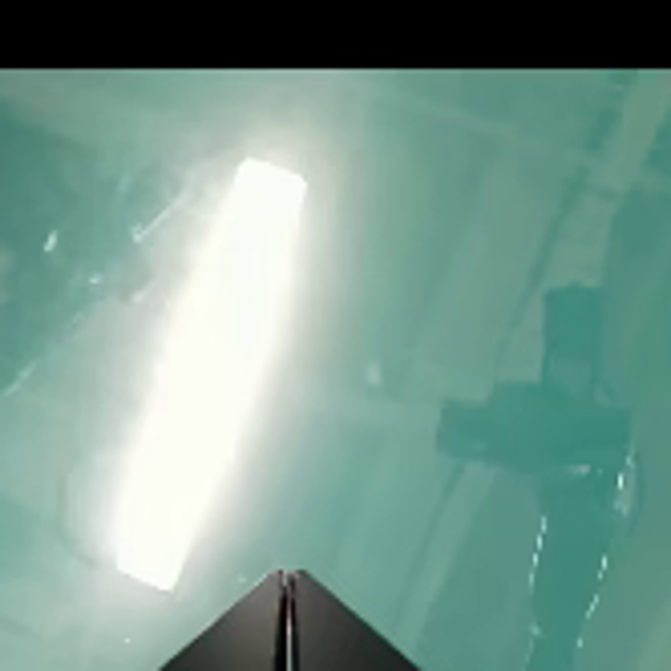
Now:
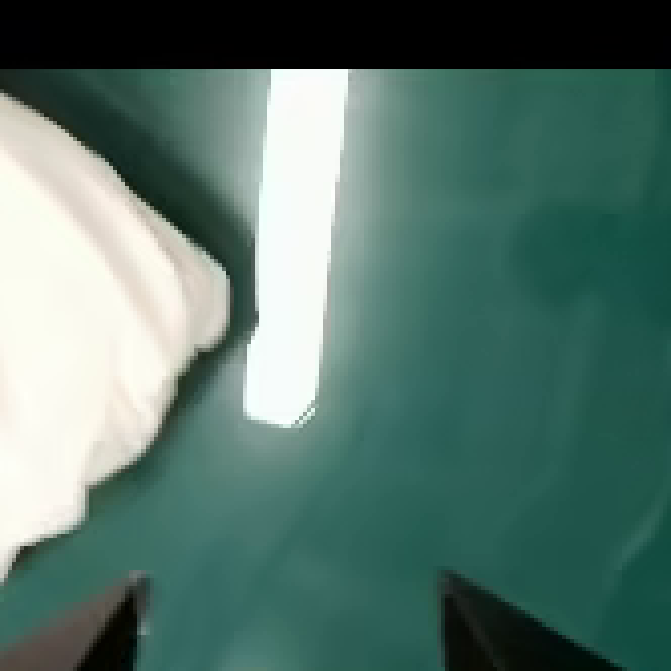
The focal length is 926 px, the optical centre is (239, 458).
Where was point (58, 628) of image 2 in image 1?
on the gripper
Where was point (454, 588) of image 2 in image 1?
on the gripper
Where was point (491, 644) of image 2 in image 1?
on the gripper
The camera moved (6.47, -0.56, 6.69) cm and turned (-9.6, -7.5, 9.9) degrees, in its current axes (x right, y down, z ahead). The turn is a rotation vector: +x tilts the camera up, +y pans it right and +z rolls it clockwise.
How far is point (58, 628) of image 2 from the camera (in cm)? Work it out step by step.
Match in image 1: it moves with the camera, so can't triangulate
Depth ~ 14.0 cm
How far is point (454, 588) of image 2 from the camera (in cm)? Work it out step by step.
Match in image 1: it moves with the camera, so can't triangulate
Depth ~ 15.5 cm
